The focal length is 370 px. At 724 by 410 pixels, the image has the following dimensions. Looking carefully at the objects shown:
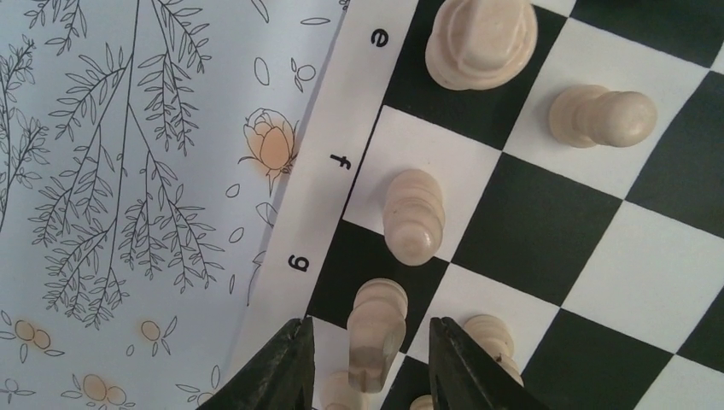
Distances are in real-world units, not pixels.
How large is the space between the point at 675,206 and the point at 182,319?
0.166m

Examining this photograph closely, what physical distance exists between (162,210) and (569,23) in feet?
0.451

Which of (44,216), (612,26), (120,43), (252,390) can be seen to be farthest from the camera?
(44,216)

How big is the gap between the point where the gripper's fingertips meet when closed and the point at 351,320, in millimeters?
8

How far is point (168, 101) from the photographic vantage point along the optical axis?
0.119 metres

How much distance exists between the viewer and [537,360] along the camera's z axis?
120 mm

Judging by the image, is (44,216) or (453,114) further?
(44,216)

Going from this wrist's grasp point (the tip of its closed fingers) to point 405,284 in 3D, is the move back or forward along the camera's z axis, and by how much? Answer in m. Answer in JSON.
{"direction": "forward", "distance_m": 0.025}

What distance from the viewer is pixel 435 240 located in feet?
0.248

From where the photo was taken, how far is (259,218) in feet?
0.406

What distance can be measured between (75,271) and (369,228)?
0.382 feet

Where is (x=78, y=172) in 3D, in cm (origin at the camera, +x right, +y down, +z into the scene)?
(-10.1, -1.1, 13.0)

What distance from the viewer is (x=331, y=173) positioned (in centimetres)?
11.4

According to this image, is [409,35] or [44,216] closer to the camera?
[409,35]

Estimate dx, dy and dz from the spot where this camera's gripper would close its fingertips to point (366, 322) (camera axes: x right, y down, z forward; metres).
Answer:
(-0.001, -0.004, 0.001)

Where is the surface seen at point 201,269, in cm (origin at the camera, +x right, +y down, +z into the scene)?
(-5.8, 2.3, 13.2)

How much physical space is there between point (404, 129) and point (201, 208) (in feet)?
0.242

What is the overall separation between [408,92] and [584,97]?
0.146 ft

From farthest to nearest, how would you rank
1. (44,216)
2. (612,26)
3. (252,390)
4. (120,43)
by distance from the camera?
(44,216) > (120,43) > (612,26) > (252,390)

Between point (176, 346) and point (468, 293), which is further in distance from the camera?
point (176, 346)

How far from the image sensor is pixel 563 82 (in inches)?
3.89

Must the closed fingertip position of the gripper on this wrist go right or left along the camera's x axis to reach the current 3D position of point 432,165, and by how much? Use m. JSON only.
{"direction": "right", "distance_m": 0.019}

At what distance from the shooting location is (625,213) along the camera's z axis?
0.344 feet

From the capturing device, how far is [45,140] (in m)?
0.129

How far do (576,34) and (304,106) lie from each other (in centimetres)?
7.7

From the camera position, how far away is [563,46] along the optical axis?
96mm

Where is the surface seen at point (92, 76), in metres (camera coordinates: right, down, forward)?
(-0.089, -0.042, 0.120)
